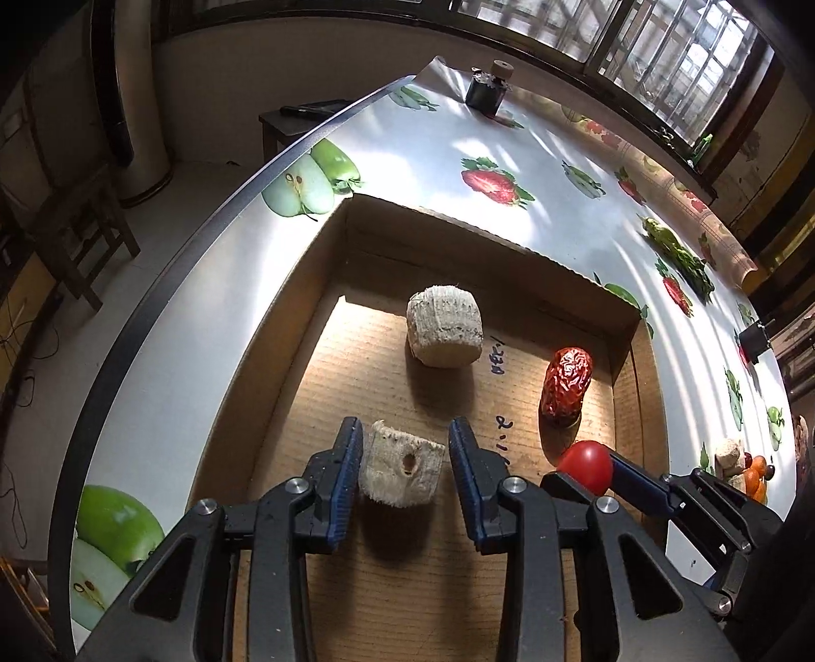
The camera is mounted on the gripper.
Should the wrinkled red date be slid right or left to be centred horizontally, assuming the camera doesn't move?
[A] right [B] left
B
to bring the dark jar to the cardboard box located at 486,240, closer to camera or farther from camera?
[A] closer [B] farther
A
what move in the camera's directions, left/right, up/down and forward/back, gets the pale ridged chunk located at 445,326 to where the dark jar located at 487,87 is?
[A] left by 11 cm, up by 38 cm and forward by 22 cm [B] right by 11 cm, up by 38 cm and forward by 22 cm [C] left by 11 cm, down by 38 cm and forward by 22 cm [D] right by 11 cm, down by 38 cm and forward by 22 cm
B
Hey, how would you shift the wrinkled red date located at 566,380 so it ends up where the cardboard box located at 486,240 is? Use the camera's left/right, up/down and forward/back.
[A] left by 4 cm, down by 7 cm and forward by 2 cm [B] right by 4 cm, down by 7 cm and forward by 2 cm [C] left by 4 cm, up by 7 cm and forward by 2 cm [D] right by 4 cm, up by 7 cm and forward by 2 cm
C
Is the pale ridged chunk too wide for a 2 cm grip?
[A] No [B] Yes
B
